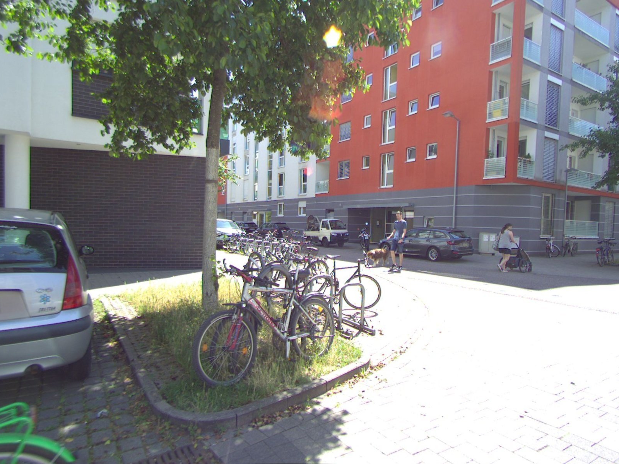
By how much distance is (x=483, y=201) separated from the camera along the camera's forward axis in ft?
67.9

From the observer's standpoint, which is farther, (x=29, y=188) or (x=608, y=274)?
(x=608, y=274)

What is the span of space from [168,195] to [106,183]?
5.20 feet

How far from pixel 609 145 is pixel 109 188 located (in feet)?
66.0

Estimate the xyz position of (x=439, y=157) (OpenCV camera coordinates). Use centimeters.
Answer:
(746, -413, 2242)

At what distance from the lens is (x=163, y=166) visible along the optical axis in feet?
33.6

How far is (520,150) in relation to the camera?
885 inches

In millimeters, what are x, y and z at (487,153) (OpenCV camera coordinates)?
(9177, -3895, 20227)

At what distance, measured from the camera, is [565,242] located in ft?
71.3

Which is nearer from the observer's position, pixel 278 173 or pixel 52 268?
pixel 52 268

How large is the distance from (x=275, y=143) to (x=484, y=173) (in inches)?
646

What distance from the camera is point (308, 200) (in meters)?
33.5

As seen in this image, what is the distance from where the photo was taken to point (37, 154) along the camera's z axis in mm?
9411

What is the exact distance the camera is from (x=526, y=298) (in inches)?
315

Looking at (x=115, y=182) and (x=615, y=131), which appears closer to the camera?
(x=115, y=182)

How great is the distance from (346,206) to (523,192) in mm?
12251

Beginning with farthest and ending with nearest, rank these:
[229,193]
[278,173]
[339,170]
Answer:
[229,193]
[278,173]
[339,170]

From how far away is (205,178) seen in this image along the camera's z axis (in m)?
5.13

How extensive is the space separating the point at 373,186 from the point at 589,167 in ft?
44.2

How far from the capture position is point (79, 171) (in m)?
9.66

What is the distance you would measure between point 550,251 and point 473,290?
15195 mm

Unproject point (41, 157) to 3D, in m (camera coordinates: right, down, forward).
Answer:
(-6.86, -1.83, 9.41)

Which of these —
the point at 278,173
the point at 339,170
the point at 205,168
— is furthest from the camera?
the point at 278,173
